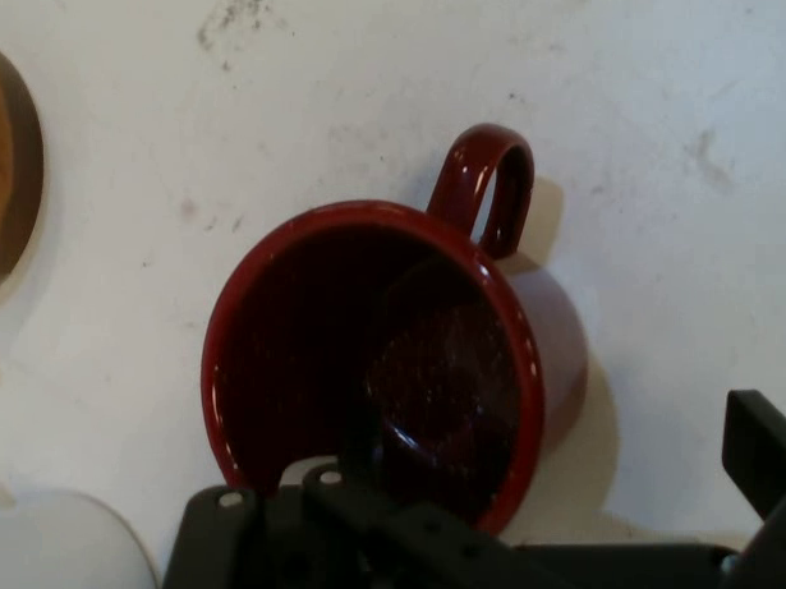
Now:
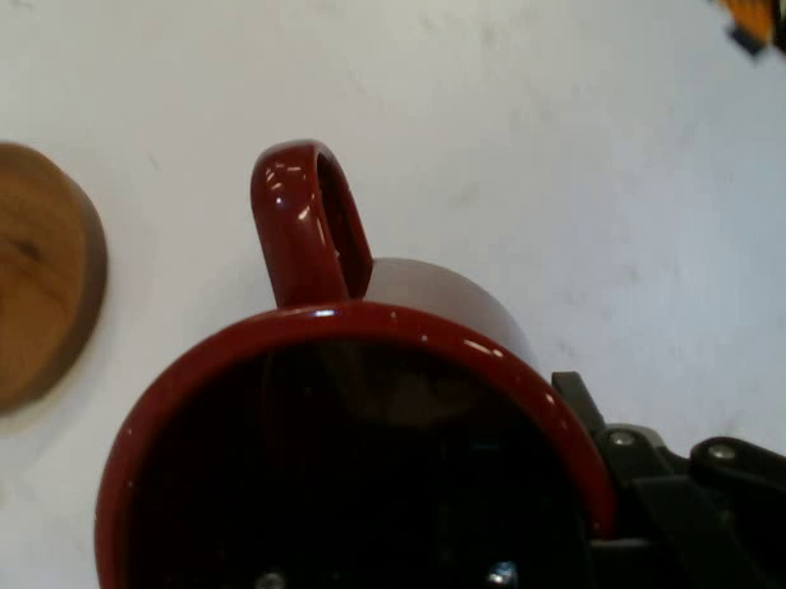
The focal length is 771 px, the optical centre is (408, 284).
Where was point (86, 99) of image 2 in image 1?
out of view
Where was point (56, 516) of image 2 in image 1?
[53, 382]
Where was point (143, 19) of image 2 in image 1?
out of view
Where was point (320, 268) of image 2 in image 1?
moved
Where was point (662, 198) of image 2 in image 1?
out of view
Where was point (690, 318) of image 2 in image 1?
[644, 40]
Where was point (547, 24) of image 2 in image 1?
out of view
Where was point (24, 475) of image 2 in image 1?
[15, 350]
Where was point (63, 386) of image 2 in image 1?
[27, 256]
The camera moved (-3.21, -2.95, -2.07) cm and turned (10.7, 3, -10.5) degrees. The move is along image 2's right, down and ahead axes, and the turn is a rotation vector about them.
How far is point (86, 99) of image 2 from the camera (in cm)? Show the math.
Same point in image 1: out of view, so can't triangulate
Estimated depth ≈ 41.2 cm
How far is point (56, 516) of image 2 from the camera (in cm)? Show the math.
Same point in image 1: (53, 382)
Lens distortion: small
With the camera's turn undone = (53, 382) rotated by (-10.7, -3, 10.5) degrees = (-37, 462)
Shift in x = -37 - 56 = -93 px
Pixels from centre = -37 - 408 = -445 px
Depth = (focal length * move right - pixels from centre * move ahead) / shift = (771 * (-3.21) - (-445) * (-2.07)) / (-93) = (-2474.91 - 921.15) / (-93) = -3396.06 / (-93) = 36.5 cm
